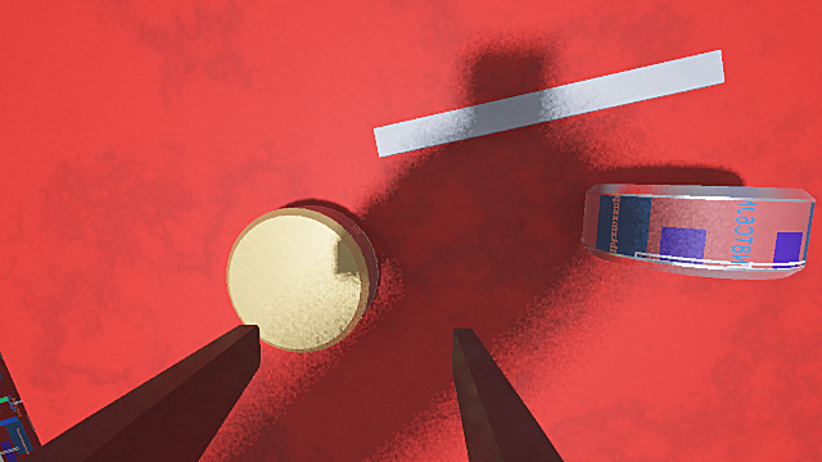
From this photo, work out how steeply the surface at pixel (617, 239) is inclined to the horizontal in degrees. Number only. 61
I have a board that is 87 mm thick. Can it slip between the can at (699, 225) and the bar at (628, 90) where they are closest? nope
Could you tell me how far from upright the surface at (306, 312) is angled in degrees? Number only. 90
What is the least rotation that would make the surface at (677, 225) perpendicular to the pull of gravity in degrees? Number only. 32
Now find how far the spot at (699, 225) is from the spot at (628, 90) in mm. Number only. 102
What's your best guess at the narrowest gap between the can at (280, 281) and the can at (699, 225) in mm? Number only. 114
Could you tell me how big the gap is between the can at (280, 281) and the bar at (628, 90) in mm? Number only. 42
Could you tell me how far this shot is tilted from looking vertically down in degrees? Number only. 9
